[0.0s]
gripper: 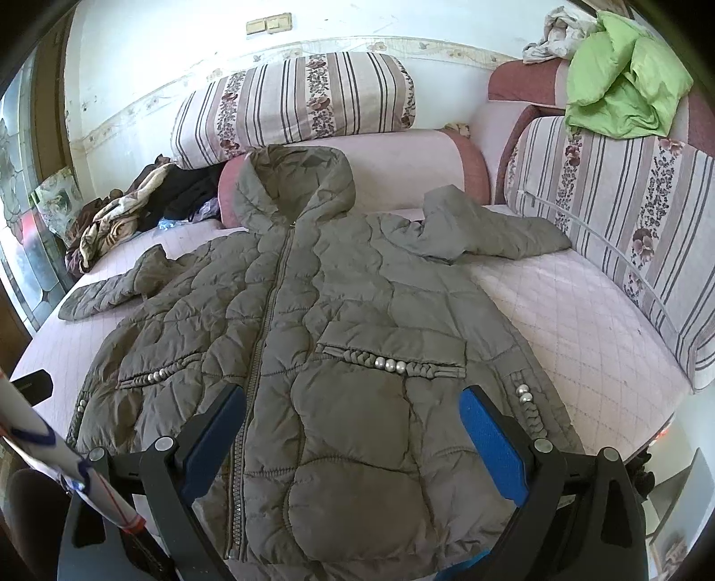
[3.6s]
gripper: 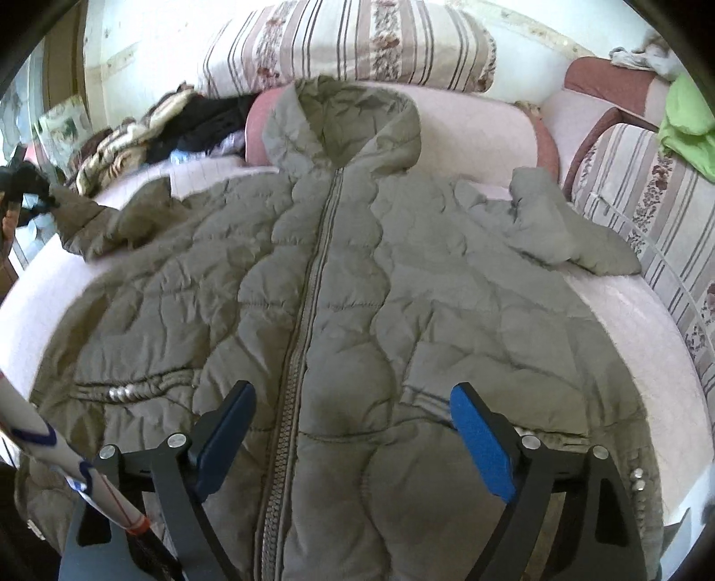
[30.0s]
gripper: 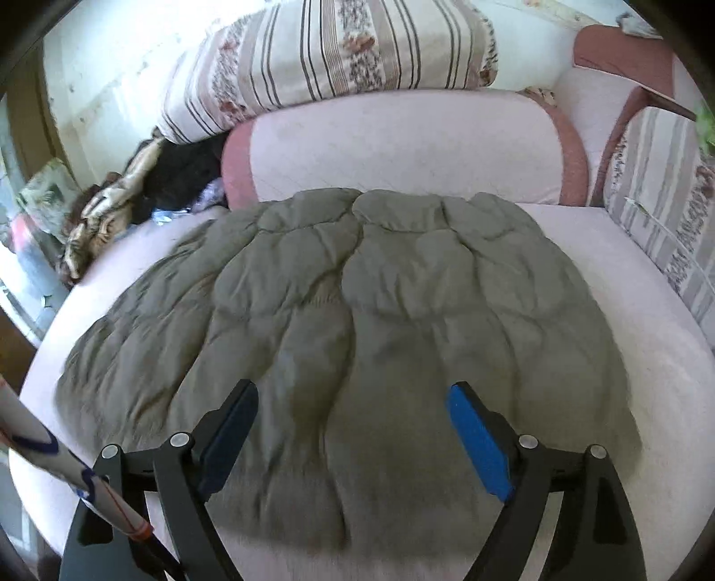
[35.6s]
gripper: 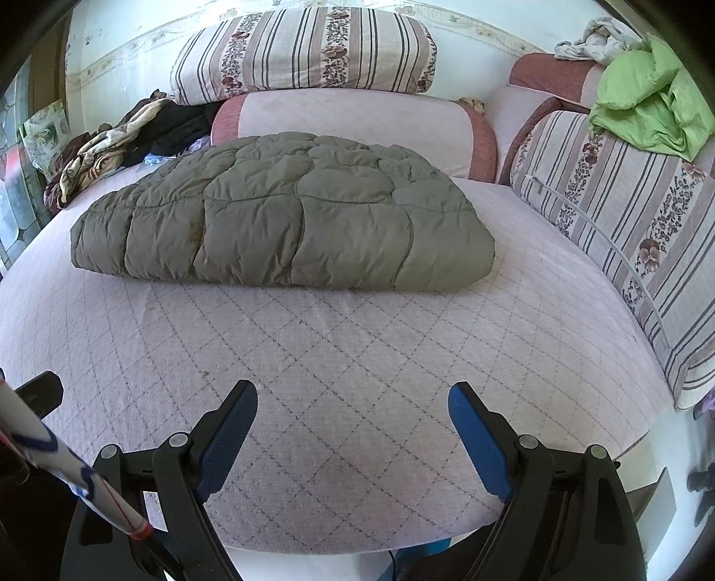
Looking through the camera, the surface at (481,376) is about 0.225 m away.
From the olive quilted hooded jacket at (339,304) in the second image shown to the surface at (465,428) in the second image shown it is 0.131 m.
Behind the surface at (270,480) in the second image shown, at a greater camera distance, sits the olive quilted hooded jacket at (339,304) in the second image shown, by 0.088 m.
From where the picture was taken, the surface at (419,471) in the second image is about 0.109 m away.
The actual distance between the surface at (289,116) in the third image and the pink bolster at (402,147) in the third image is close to 0.236 m.
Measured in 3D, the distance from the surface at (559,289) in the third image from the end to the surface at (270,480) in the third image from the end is 0.280 m.
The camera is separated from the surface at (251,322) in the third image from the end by 0.179 m.
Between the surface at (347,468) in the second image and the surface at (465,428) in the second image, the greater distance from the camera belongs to the surface at (347,468) in the second image.
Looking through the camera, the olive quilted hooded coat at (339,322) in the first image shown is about 0.287 m away.
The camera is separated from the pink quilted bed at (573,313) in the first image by 0.317 m.
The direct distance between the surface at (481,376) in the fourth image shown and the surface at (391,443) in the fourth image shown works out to 0.105 m.
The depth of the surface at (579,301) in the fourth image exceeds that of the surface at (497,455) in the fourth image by 0.251 m.
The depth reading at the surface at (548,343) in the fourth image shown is 0.255 m.
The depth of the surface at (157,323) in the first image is 0.301 m.
